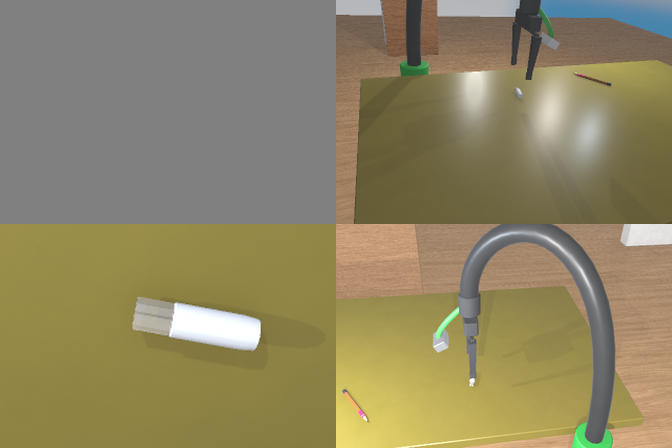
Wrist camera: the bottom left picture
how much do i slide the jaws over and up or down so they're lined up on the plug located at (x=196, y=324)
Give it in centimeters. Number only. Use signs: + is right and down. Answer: (1.1, 0.0)
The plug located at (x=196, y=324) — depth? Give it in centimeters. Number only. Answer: 14.8
